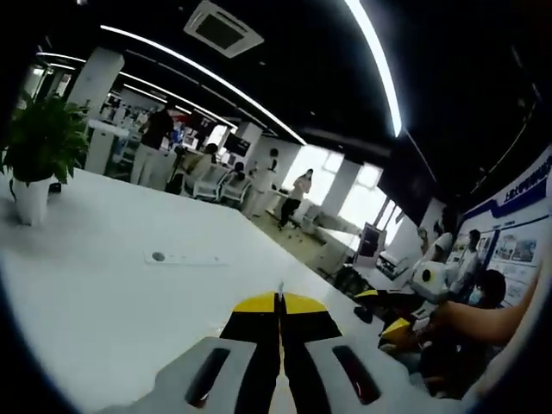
Question: Which is the far one, the point at x=225, y=154 or the point at x=293, y=138?
Answer: the point at x=293, y=138

Question: How far back from the lens is the point at x=159, y=246?
Answer: 0.47 m

Question: From the camera, how far is the point at x=338, y=197?
Answer: 5.06 m

Question: The point at x=225, y=154 is how far from the point at x=205, y=119?
Answer: 0.90 m

Question: Report the point-to-point distance between the point at x=293, y=138 and the point at x=338, y=197.
Answer: 2.64 m

Question: For this photo, is the point at x=185, y=147 or the point at x=175, y=331 closer to the camera?
Answer: the point at x=175, y=331

Question: From the camera, how far is the point at x=205, y=119?
Answer: 2.97 m

